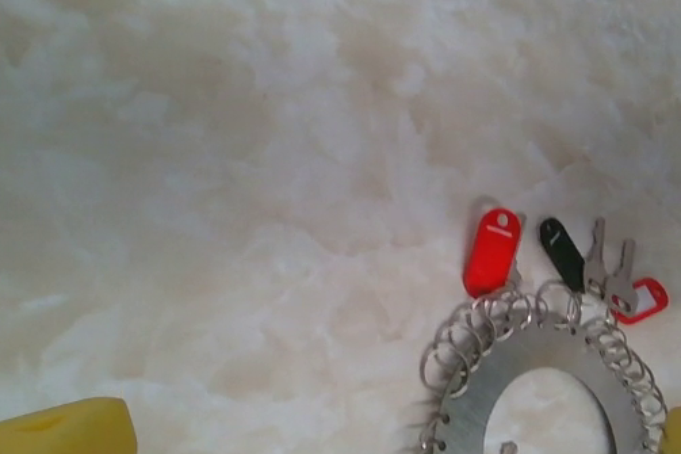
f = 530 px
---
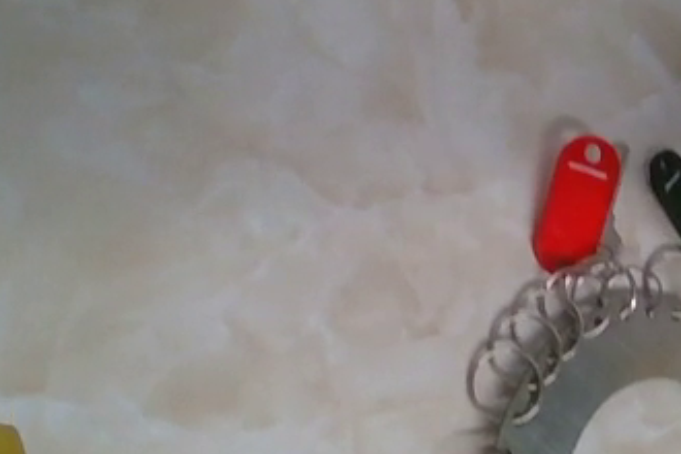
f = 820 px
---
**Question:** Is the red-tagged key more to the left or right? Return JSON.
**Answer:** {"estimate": "right"}

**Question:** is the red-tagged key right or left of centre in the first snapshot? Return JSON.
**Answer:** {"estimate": "right"}

